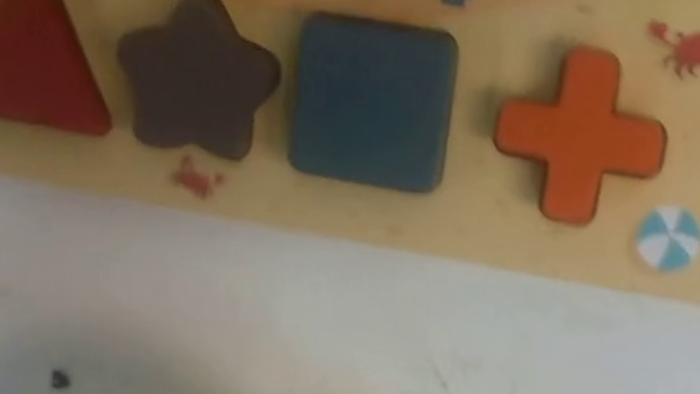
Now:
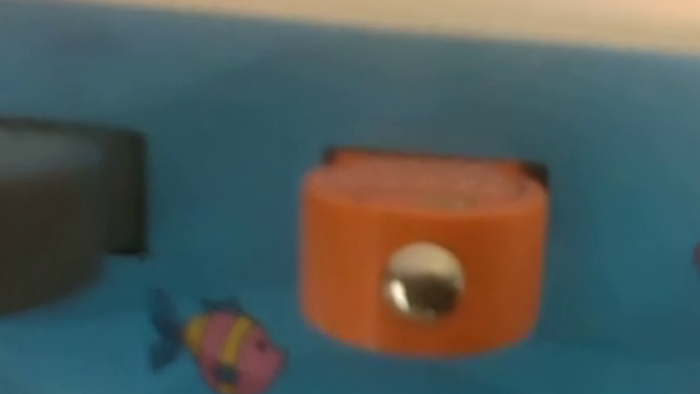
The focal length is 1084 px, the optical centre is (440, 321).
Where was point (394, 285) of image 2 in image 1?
out of view
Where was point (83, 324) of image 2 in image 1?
out of view
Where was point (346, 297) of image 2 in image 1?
out of view
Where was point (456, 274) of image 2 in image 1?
out of view
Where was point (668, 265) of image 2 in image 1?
out of view
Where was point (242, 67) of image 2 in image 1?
out of view
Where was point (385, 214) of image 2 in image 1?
out of view
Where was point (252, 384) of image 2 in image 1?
out of view
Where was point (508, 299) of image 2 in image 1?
out of view
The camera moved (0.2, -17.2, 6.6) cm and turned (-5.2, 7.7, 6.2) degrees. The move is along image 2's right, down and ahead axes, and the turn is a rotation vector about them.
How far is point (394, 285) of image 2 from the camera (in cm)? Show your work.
In image 1: out of view, so can't triangulate
Depth ~ 9.8 cm
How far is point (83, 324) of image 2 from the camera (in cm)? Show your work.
In image 1: out of view, so can't triangulate
Depth ~ 13.6 cm
